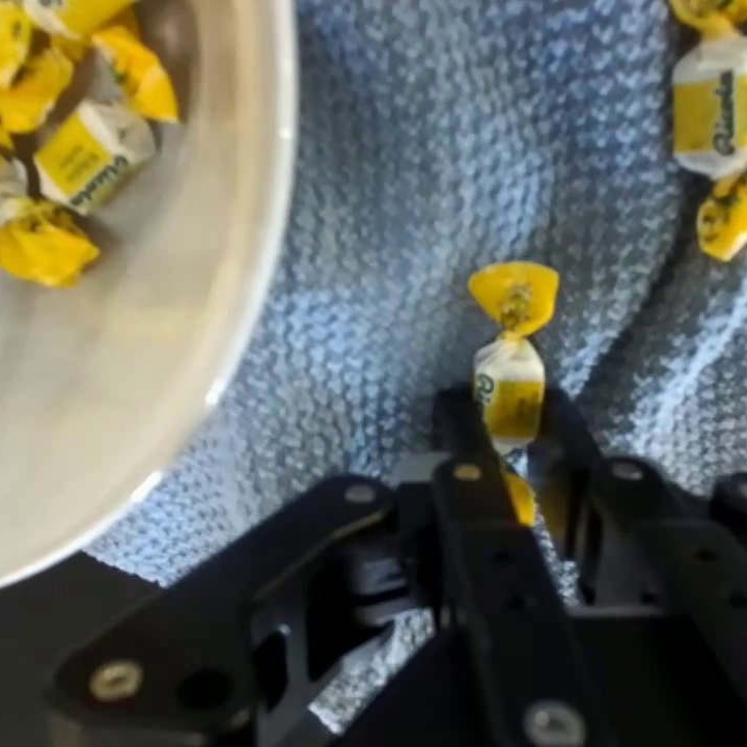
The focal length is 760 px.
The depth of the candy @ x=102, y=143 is 5 inches.
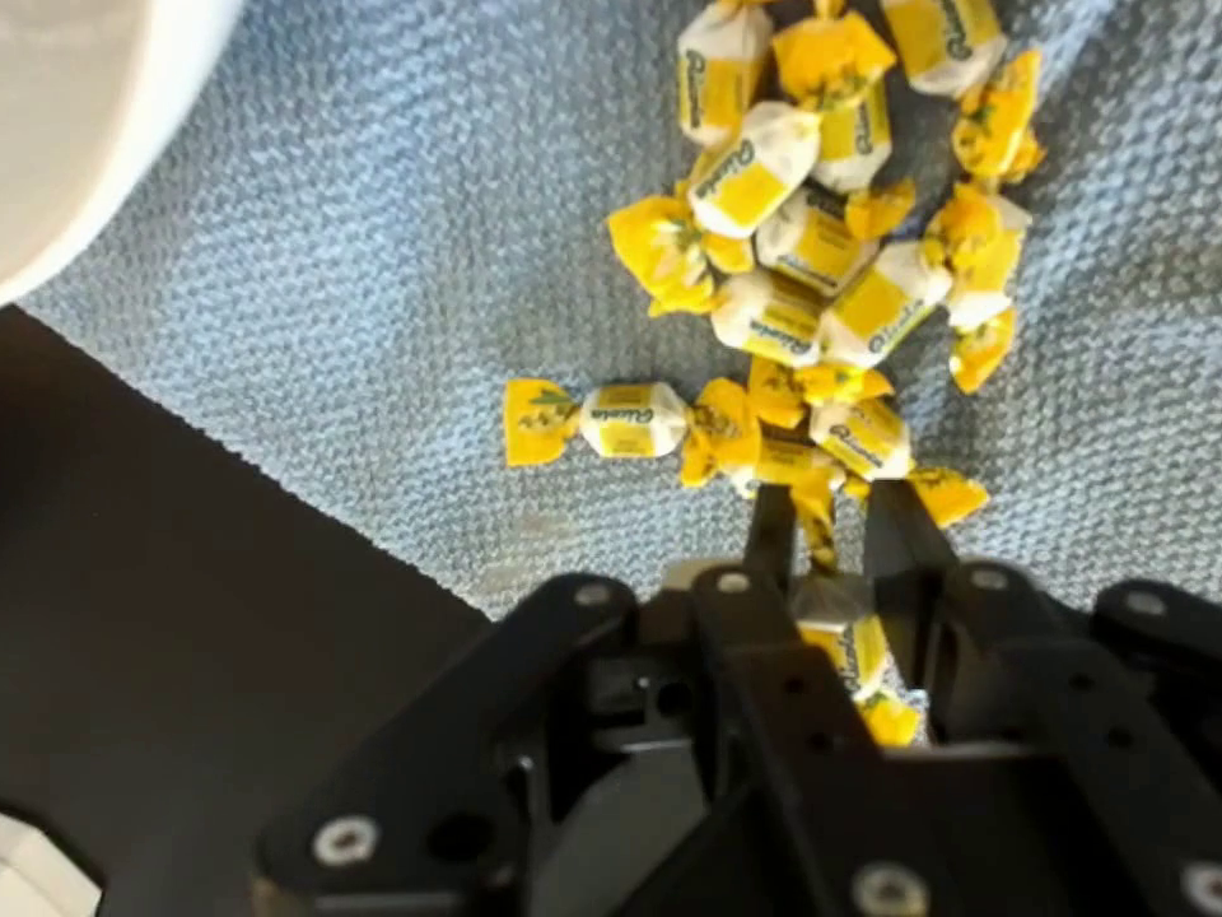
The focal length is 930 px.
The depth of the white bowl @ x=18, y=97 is 7 inches.
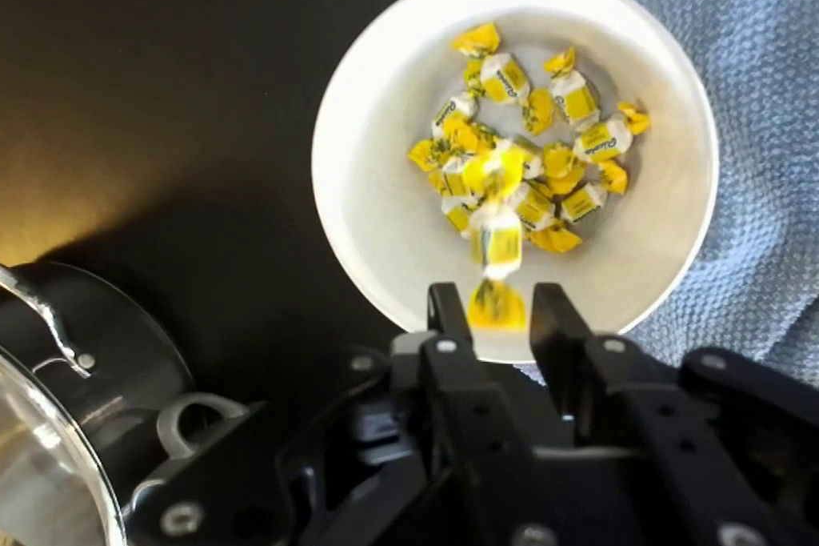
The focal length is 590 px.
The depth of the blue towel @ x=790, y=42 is 9 inches.
